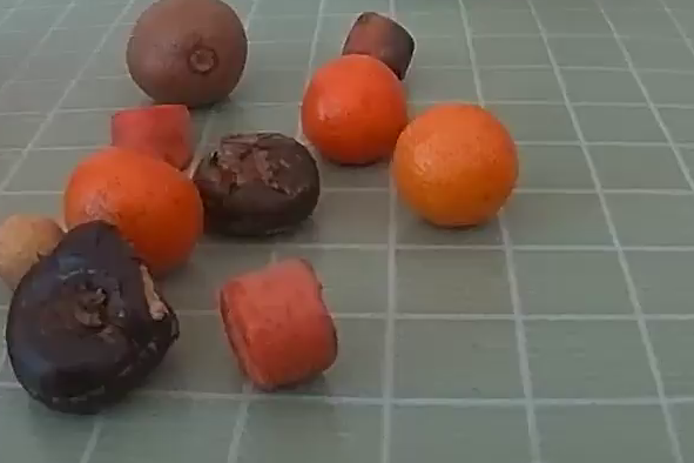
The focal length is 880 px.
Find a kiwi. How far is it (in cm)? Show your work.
Pixel: (184, 52)
Opposite edges: (128, 42), (246, 55)
Apparent size = sqrt((246 - 128)**2 + (55 - 42)**2) = 119 px
Physical size ~ 4.7 cm
Distance from the camera = focal length * physical size / apparent size = 880 * 4.7 / 119 = 34.8 cm
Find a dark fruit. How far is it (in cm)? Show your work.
Pixel: (86, 322)
Opposite edges: (24, 387), (145, 266)
Apparent size = sqrt((145 - 24)**2 + (387 - 266)**2) = 171 px
Physical size ~ 4.4 cm
Distance from the camera = focal length * physical size / apparent size = 880 * 4.4 / 171 = 22.6 cm
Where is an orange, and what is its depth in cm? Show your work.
Pixel: (458, 163)
Opposite edges: (411, 121), (499, 209)
Apparent size = sqrt((499 - 411)**2 + (209 - 121)**2) = 124 px
Physical size ~ 3.8 cm
Distance from the camera = focal length * physical size / apparent size = 880 * 3.8 / 124 = 27.0 cm
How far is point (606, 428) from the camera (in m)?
0.20
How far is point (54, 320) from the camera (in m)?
0.22
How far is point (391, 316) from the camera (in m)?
0.24
